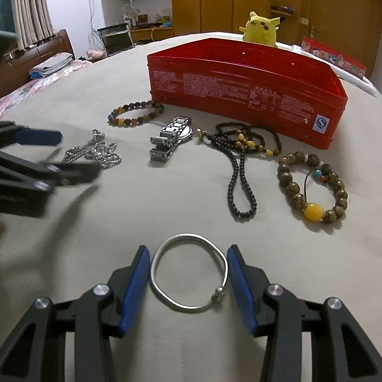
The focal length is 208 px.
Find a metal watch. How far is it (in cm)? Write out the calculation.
Pixel: (173, 137)
Endpoints: (161, 129), (177, 146)
Apparent span = sqrt((177 - 161)**2 + (146 - 129)**2) = 23 px
True span ~ 2.3 cm
Depth = focal length * true span / apparent span = 208 * 2.3 / 23 = 20.8 cm
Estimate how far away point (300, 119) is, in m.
0.188
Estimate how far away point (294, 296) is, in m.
0.071
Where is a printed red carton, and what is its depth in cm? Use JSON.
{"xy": [337, 57], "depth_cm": 47.0}
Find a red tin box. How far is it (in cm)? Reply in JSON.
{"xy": [249, 80], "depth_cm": 18.6}
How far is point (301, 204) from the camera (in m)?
0.142
